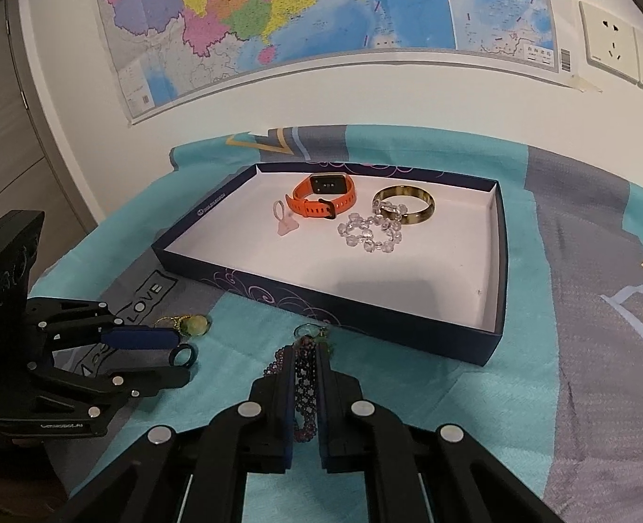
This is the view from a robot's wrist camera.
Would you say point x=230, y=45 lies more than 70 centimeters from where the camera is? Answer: no
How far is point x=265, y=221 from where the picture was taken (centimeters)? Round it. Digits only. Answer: 30
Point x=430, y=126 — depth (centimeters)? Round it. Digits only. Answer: 34
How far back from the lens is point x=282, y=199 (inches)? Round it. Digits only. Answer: 13
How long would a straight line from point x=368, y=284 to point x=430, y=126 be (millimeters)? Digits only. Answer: 264
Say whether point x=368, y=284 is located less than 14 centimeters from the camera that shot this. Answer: no
